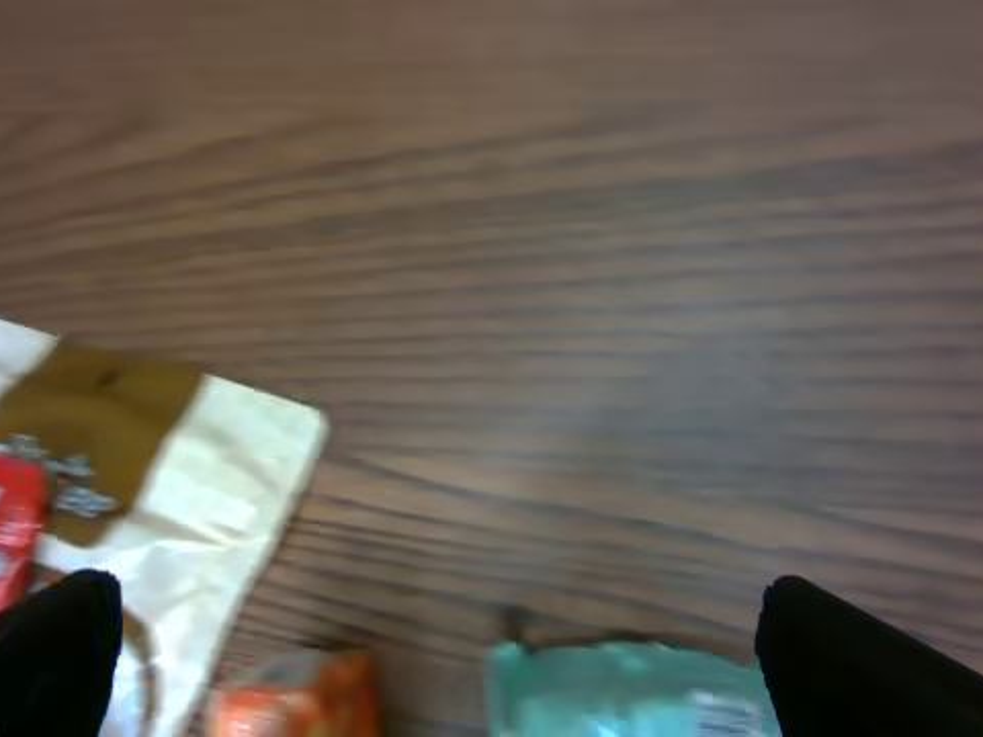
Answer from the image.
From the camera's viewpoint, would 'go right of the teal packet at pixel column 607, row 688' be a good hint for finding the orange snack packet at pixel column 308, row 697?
no
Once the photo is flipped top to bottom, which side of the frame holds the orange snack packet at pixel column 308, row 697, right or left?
left
